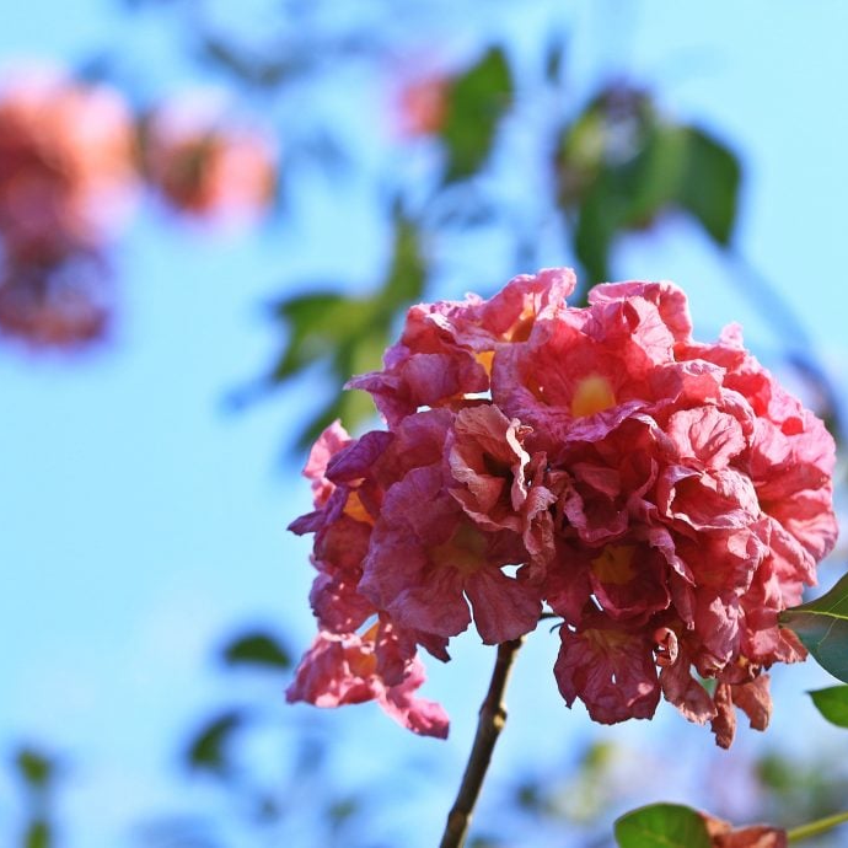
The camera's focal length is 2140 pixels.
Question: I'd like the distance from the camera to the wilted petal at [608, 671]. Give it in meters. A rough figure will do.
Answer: 0.58 meters

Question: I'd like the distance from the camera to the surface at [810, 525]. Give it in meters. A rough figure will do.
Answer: 0.63 meters

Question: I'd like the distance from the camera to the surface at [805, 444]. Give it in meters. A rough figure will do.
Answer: 0.62 meters

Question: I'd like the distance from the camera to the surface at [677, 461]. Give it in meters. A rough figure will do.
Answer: 0.58 meters

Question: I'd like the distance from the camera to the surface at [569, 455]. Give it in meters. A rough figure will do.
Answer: 0.58 meters

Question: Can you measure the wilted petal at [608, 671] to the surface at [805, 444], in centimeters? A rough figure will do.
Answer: 9 centimeters

